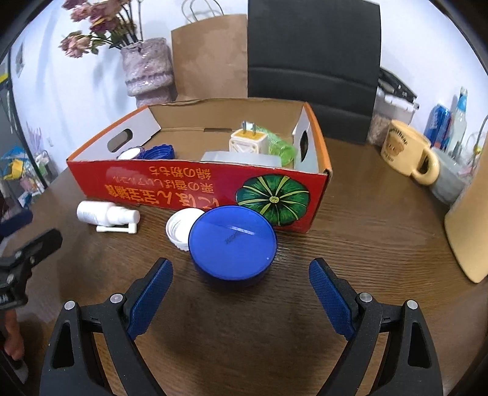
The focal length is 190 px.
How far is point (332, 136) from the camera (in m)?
0.326
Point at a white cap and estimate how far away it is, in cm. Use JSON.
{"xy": [180, 227], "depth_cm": 16.0}
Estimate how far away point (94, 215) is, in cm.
16.4
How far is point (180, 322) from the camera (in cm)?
11.5
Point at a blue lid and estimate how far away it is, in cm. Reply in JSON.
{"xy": [233, 241], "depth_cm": 13.3}
